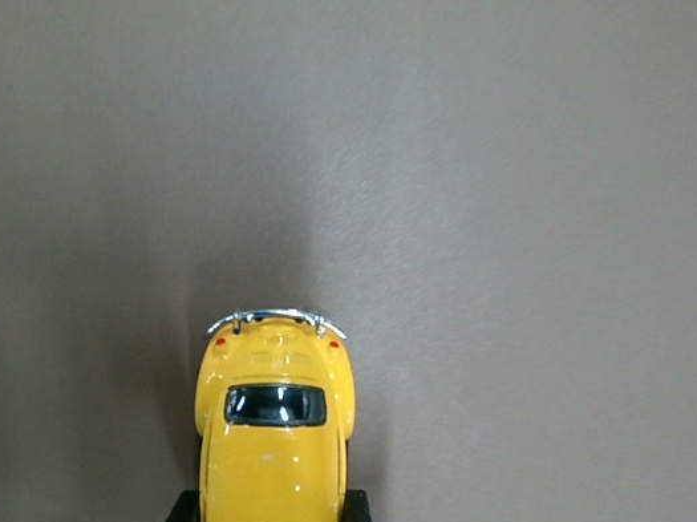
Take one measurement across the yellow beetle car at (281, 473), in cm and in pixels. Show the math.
Physical size ≈ 3.8 cm
Edges: (201, 472), (345, 475)
Size in the image = √((345 − 201)² + (475 − 472)²) = 144 px
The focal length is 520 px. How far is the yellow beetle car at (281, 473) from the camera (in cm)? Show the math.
Distance from the camera = focal length × physical size / size in the image = 520 × 3.8 / 144 = 13.7 cm
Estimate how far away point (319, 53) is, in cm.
15.3
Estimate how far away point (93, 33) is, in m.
0.148
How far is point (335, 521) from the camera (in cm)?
13.4
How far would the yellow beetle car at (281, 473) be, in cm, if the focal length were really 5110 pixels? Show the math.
Distance from the camera = focal length × physical size / size in the image = 5110 × 3.8 / 144 = 134.8 cm
